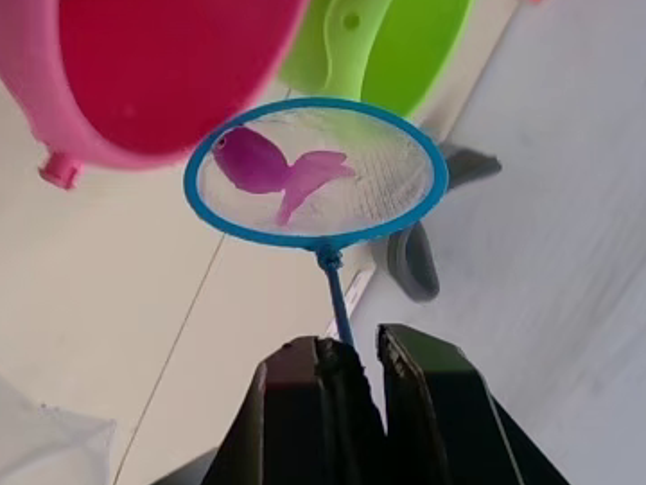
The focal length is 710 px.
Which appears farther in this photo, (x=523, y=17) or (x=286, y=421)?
(x=523, y=17)

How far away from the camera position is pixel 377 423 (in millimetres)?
78

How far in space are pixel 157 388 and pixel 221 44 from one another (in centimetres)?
35.7

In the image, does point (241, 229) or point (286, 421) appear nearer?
point (286, 421)

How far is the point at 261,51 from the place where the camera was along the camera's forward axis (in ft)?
0.696

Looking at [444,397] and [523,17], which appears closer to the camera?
[444,397]

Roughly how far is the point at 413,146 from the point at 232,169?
0.182ft

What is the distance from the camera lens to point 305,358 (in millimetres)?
83

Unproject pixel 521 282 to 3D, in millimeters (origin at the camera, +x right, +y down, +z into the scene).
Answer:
(215, 45, 767)

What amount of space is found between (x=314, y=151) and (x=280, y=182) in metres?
0.017

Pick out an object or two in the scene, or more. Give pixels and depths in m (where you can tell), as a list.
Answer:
- net (314, 171)
- magenta fish (277, 169): 0.204 m

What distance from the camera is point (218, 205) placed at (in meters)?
0.193

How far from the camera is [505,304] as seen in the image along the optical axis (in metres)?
0.775

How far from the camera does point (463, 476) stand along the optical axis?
0.063 m

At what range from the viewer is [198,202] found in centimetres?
19.4

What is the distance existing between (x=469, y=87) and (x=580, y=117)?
0.117m

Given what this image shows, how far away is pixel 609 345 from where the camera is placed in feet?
2.430

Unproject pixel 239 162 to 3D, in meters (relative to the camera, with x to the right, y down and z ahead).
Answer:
(-0.024, -0.022, 0.202)
